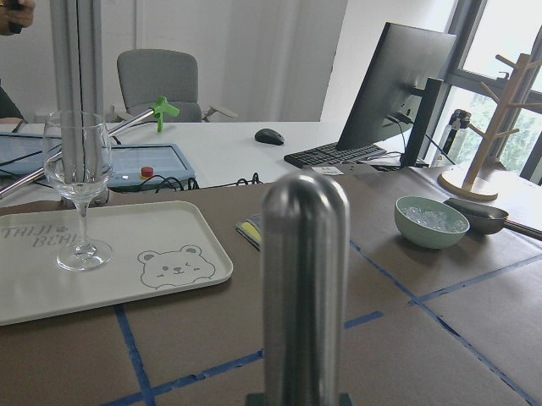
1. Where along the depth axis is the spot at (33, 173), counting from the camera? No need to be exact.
87 centimetres.
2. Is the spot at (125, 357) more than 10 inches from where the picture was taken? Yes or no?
Yes.
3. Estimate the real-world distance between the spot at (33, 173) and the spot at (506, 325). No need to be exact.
95 centimetres.
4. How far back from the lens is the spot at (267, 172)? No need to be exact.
116 centimetres.
